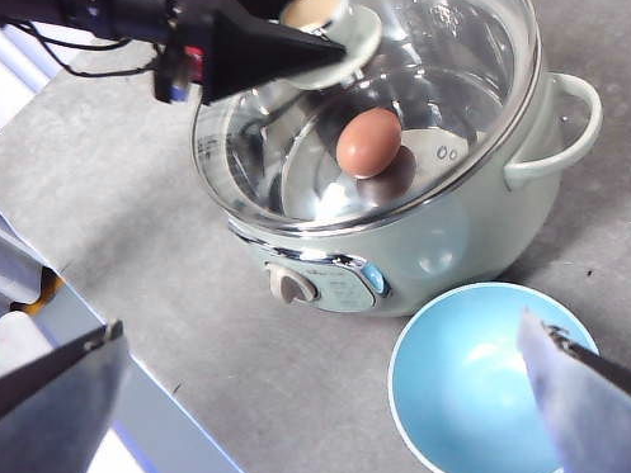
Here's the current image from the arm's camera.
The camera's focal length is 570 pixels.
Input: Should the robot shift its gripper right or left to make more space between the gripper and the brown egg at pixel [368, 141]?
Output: left
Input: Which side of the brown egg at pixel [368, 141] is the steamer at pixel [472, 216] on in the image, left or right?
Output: right
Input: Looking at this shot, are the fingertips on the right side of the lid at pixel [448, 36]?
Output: no
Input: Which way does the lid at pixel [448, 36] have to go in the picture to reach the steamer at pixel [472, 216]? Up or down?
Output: down
